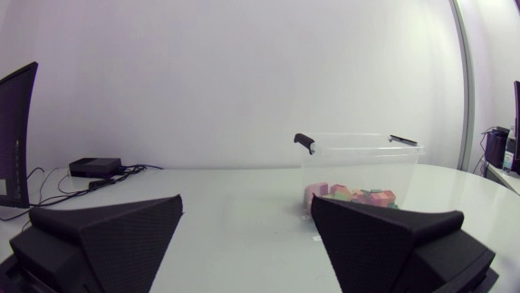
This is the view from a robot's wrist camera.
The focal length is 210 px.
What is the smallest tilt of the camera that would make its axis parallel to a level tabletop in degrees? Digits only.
12
